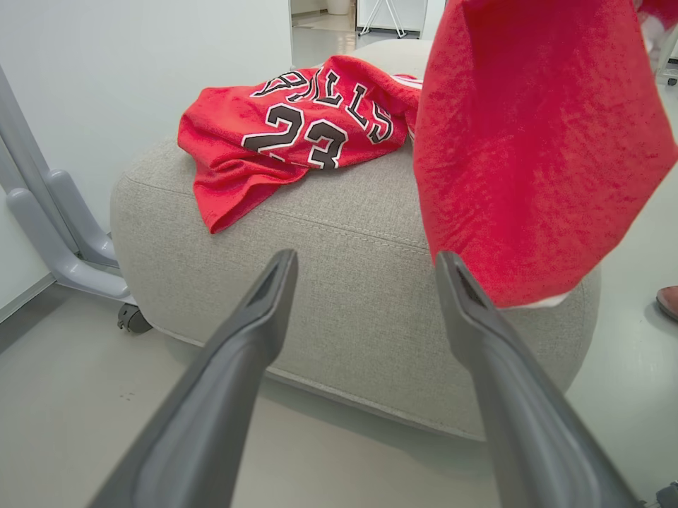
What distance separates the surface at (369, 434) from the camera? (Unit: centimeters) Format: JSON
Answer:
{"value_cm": 48.7}
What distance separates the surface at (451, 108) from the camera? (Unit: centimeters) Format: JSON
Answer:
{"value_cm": 17.5}
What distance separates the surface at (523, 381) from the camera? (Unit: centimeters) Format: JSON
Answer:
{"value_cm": 6.5}
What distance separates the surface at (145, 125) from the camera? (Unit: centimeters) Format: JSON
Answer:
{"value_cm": 74.9}
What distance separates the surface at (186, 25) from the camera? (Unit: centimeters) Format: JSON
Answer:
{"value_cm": 77.8}
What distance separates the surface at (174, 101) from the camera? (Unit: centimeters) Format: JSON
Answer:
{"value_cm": 80.2}
